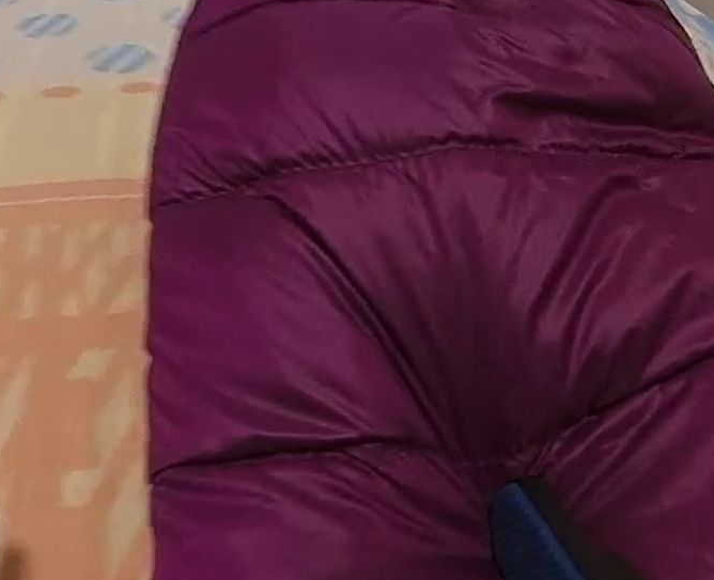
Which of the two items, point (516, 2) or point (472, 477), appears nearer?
point (472, 477)

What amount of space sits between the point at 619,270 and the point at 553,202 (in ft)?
0.062

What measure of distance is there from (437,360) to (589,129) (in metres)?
0.065

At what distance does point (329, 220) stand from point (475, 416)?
0.046m

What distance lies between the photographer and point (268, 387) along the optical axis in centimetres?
11.4

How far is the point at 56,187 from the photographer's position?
0.198 m

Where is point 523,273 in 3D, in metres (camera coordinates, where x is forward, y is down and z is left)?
(0.123, -0.003, -0.032)

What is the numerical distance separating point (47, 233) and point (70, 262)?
0.016 meters

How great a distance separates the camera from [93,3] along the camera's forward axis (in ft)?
1.009

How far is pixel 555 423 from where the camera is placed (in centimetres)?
12.1

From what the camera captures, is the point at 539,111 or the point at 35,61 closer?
the point at 539,111

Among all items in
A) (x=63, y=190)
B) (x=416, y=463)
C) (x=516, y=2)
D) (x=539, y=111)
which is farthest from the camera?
(x=63, y=190)

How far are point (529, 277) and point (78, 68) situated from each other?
223mm

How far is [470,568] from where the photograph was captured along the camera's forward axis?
10.3cm

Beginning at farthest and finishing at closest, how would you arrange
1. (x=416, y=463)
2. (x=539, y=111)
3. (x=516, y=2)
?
(x=516, y=2) > (x=539, y=111) > (x=416, y=463)

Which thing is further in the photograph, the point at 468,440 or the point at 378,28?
the point at 378,28

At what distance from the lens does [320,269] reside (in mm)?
122

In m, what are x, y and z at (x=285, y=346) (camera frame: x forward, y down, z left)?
(0.117, 0.010, 0.013)

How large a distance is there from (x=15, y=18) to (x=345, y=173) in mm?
258

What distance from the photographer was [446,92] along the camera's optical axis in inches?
5.35

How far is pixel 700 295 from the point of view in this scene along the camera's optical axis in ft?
0.401

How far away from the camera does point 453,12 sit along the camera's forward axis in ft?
0.497

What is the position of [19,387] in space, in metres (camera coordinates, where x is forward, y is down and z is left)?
(0.143, 0.024, 0.081)
